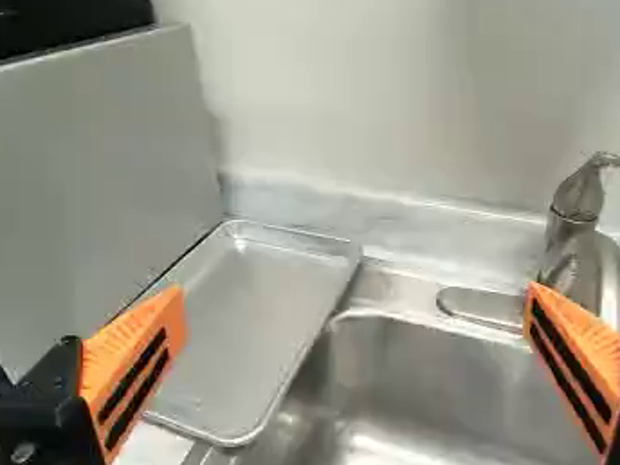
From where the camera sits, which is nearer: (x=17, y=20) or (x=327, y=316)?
(x=17, y=20)

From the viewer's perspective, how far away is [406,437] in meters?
0.590

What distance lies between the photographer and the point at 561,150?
491mm

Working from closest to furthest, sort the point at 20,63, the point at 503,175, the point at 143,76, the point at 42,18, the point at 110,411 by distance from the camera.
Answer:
the point at 110,411 → the point at 20,63 → the point at 42,18 → the point at 143,76 → the point at 503,175

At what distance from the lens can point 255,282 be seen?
61.0cm

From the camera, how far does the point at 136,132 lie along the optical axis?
1.619 feet

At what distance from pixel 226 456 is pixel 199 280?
0.856 feet

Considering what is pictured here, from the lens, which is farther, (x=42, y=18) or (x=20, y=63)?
(x=42, y=18)

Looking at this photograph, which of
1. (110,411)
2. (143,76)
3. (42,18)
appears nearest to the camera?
(110,411)

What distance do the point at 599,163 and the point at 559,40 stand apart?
0.168 meters

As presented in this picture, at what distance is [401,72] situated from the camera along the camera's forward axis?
0.520 meters

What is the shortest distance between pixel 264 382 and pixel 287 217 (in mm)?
282

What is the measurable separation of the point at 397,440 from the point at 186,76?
1.813 ft

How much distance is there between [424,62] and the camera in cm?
50.1

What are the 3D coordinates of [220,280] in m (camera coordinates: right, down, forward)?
(-0.122, 0.065, 0.619)

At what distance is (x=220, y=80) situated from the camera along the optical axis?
0.633 meters

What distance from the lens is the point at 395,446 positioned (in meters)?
0.591

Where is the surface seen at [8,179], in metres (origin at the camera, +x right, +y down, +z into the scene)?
(-0.251, -0.046, 0.379)

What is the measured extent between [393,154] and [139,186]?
1.070 feet

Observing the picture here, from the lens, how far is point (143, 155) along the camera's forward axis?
1.678 ft

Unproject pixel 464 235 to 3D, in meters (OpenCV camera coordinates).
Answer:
(0.214, 0.004, 0.579)

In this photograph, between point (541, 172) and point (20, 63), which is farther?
point (541, 172)

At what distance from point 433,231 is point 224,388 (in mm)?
333
